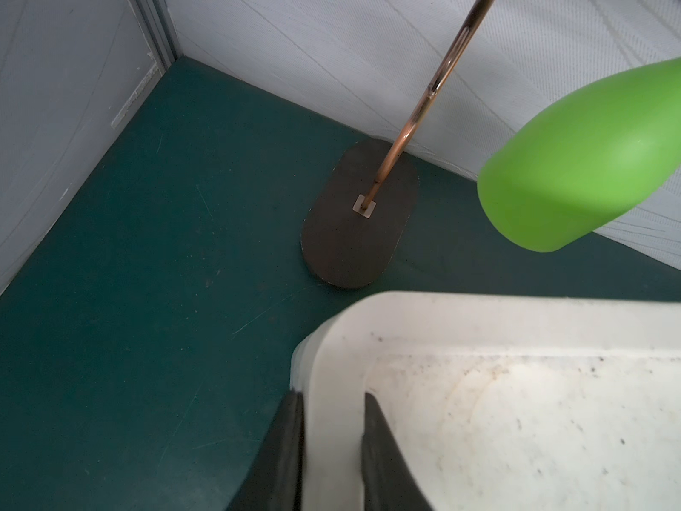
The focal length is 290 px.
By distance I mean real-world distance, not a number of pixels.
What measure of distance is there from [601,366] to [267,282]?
0.30 m

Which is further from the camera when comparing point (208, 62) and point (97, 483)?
point (208, 62)

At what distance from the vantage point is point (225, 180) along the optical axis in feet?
1.24

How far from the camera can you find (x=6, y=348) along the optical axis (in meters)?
0.28

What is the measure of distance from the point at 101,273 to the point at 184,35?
0.34 m

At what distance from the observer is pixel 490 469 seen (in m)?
0.11

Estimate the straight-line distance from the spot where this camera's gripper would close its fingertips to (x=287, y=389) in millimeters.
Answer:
247

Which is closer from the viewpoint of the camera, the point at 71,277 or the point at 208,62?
the point at 71,277

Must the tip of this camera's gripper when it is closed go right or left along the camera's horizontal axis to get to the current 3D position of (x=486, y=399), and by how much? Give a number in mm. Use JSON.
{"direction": "right", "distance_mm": 59}

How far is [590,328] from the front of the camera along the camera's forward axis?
3.81 inches

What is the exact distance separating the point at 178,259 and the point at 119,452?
0.620 feet

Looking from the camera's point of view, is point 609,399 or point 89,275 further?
point 89,275

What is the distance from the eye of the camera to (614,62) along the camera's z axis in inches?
10.98

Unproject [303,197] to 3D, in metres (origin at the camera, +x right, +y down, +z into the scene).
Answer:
(-0.052, -0.075, 0.389)

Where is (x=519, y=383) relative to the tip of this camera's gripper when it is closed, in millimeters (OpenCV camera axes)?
(75, 0, 22)

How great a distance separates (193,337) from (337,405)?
29.5 cm

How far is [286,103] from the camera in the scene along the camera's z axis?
432mm

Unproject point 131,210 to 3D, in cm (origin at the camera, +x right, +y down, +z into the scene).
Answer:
(-26.1, -5.3, 34.6)

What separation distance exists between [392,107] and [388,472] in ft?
1.37

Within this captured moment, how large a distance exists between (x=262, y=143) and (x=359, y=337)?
1.258 ft

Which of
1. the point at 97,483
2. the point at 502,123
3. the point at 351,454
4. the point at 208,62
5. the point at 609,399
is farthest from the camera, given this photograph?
the point at 208,62

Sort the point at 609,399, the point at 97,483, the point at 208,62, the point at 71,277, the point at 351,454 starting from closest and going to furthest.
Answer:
1. the point at 351,454
2. the point at 609,399
3. the point at 97,483
4. the point at 71,277
5. the point at 208,62

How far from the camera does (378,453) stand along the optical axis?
6.8 cm

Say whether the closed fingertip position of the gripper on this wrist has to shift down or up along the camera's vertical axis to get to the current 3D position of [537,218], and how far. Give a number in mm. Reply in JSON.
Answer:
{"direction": "up", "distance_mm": 71}

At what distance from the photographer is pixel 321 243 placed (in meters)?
0.35

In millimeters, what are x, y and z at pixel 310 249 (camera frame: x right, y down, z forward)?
(-38, -7, 350)

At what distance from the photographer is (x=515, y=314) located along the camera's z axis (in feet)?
0.30
